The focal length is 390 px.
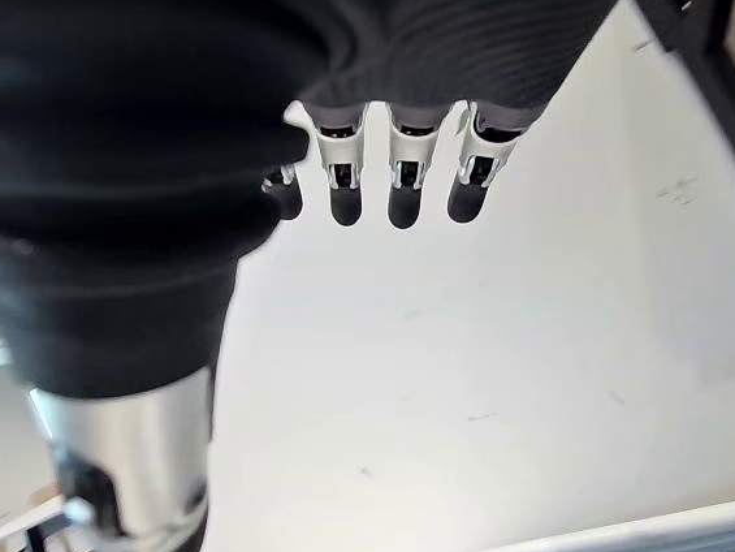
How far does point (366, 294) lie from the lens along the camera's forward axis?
668mm

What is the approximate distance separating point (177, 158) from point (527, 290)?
562 millimetres

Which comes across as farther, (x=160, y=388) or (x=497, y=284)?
(x=497, y=284)

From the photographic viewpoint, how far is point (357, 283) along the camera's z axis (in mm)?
677

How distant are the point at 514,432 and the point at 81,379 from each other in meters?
0.595

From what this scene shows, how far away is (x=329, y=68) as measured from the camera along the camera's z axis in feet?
0.200

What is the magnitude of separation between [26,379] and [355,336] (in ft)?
2.029

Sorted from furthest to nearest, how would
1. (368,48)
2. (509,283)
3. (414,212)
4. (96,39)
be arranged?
1. (509,283)
2. (414,212)
3. (368,48)
4. (96,39)

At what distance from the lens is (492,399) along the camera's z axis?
0.577m

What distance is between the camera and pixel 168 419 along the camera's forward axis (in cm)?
6.9

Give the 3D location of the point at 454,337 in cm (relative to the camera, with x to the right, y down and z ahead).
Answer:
(13.1, 9.4, 60.3)

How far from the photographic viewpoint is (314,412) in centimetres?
70.4

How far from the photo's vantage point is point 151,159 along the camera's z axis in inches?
1.95

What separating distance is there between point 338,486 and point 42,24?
0.751 meters

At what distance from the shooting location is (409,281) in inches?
25.09

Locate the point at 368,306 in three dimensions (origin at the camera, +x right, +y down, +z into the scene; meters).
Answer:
(0.002, 0.052, 0.664)

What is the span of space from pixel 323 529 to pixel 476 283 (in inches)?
20.00

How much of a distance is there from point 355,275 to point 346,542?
0.459m

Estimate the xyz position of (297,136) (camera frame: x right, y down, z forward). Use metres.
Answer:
(-0.011, -0.023, 0.064)

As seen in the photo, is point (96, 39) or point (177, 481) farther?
point (177, 481)

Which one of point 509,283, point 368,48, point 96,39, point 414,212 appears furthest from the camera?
point 509,283

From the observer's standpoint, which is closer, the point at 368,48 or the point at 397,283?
the point at 368,48

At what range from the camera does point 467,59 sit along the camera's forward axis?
72 millimetres
